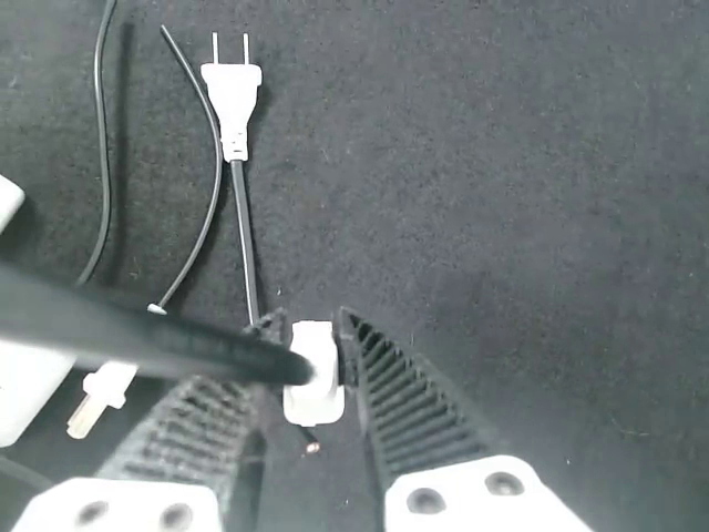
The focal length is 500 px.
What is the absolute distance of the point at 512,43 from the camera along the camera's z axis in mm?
220

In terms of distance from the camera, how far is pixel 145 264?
0.203 metres

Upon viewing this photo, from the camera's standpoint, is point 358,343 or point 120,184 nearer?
point 358,343

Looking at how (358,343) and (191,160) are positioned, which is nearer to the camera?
(358,343)

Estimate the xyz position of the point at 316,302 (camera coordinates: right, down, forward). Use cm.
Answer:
(-1.3, 1.7, 20.2)

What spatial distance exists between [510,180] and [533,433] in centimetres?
10.2

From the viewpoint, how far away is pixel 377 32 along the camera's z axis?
0.220 metres

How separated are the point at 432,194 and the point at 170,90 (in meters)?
0.119

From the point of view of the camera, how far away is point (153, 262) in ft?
0.666

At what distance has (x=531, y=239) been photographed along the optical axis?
20.7 centimetres

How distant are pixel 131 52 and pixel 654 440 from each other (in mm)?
265

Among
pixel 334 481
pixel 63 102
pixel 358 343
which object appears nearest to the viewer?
pixel 358 343

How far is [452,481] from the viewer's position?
0.077m

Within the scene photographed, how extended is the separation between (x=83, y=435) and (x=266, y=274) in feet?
0.286

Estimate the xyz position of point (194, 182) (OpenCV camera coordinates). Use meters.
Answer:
(-0.063, -0.032, 0.208)

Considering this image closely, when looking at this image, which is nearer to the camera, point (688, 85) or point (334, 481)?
point (334, 481)

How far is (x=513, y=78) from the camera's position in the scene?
218 mm

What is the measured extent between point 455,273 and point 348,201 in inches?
2.09

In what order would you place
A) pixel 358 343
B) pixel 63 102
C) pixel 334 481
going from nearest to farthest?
1. pixel 358 343
2. pixel 334 481
3. pixel 63 102

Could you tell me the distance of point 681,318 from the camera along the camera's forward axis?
0.664ft

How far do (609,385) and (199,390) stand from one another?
0.167 m

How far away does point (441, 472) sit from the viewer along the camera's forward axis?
7.9 centimetres

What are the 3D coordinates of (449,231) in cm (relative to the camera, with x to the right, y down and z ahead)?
(4.2, -1.1, 20.7)
